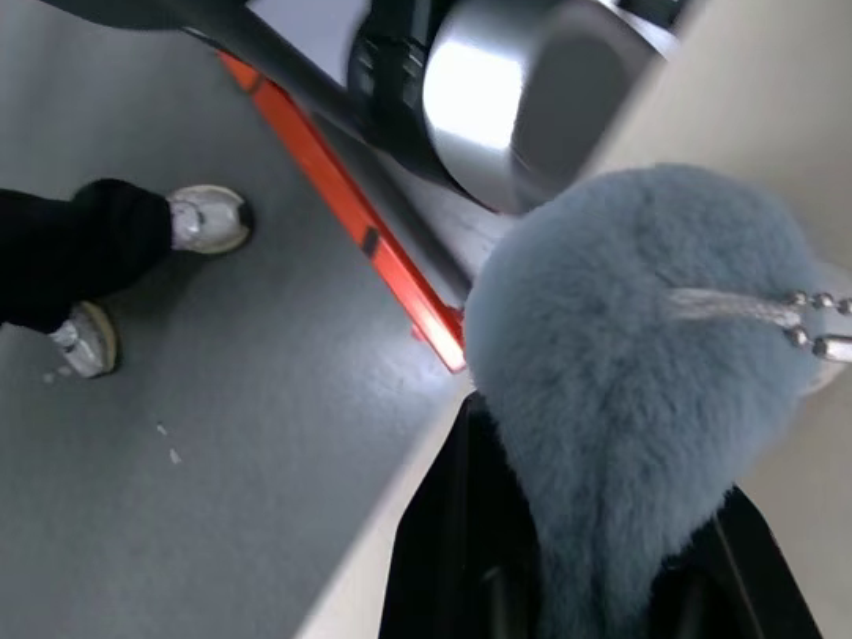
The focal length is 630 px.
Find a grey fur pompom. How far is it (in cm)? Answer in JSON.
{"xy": [646, 387], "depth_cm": 6.2}
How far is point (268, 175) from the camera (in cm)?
92.0
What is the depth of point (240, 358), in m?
0.966
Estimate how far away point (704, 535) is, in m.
0.062
